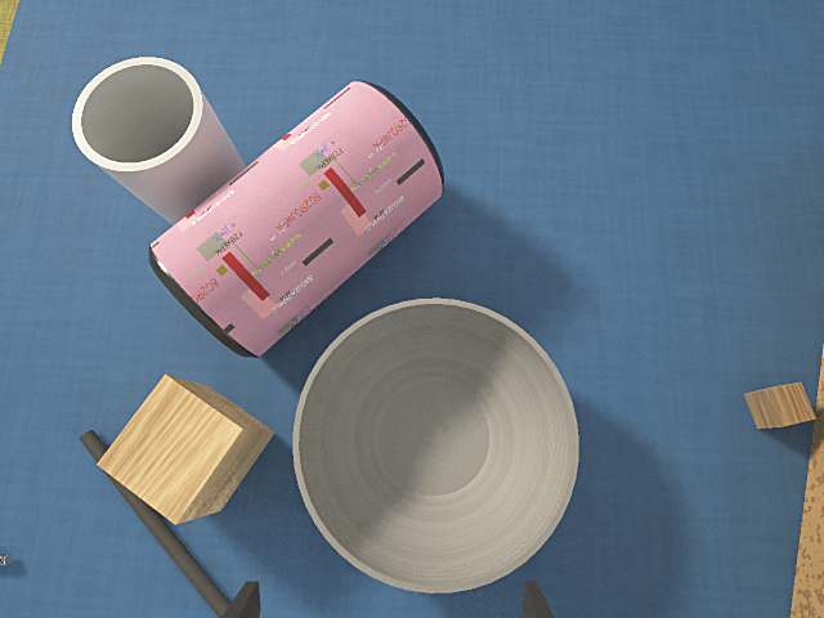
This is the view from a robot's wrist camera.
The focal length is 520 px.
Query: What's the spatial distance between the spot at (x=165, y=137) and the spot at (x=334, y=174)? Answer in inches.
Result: 4.3
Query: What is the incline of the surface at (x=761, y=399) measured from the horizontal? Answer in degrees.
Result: 89
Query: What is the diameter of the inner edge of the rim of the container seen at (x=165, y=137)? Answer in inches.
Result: 1.8
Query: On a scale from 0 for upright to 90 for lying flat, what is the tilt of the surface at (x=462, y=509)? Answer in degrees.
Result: 57
